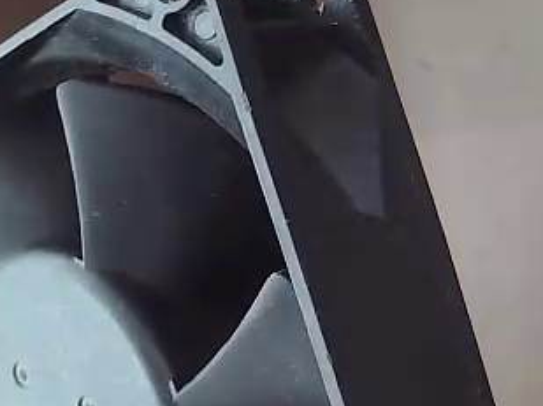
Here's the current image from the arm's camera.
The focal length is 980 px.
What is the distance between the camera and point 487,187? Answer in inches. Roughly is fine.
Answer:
Around 8 inches.
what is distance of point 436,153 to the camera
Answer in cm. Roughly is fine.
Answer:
21 centimetres.
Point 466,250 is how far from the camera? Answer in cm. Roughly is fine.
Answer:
21 centimetres or so.
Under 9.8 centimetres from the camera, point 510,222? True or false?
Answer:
False.
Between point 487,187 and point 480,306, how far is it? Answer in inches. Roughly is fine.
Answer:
Around 1 inch.
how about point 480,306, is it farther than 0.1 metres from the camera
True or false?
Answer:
True.
